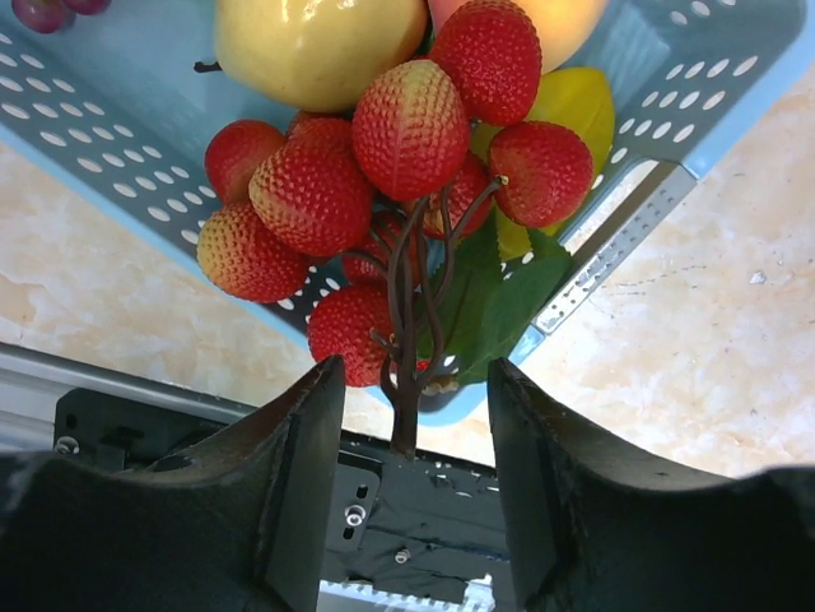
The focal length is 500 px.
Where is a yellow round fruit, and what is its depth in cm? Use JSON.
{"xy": [318, 45], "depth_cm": 17.8}
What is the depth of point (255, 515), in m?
0.071
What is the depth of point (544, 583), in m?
0.085
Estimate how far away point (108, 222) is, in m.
0.264
